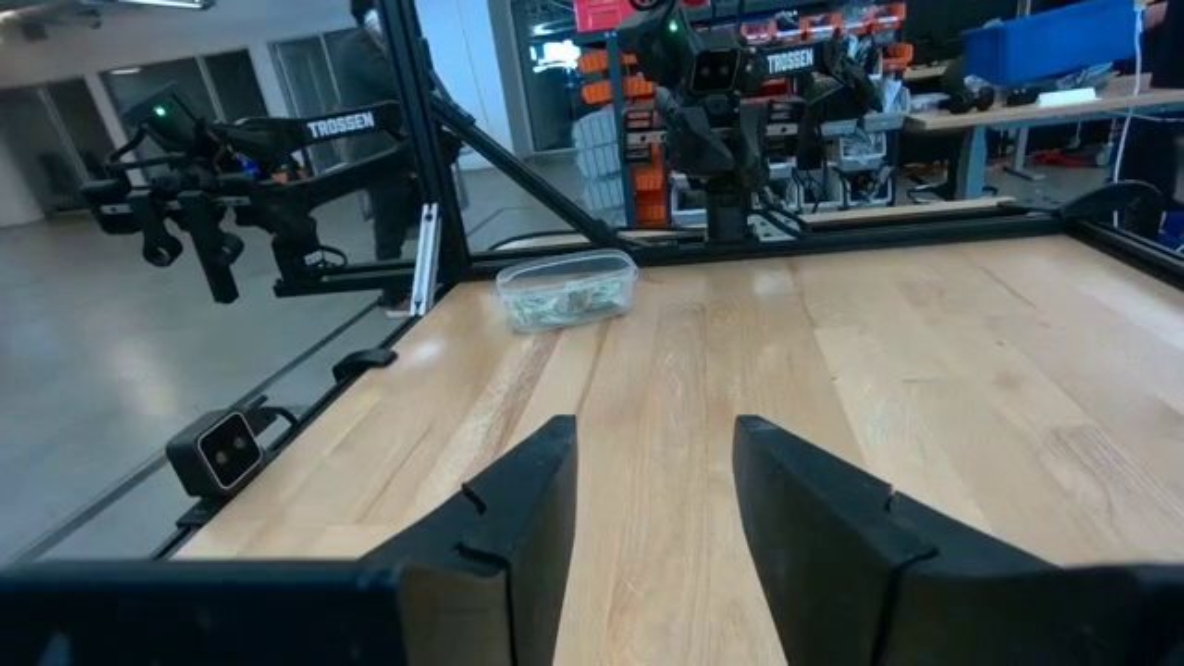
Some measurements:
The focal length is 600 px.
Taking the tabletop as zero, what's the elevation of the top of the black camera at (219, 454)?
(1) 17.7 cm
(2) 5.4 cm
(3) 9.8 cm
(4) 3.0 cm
2
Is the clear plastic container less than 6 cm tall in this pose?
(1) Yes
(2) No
1
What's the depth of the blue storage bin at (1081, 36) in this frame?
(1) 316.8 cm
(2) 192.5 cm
2
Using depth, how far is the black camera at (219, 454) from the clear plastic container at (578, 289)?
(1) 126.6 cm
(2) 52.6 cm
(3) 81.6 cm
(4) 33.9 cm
4
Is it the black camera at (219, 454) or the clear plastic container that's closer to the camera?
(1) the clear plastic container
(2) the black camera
2
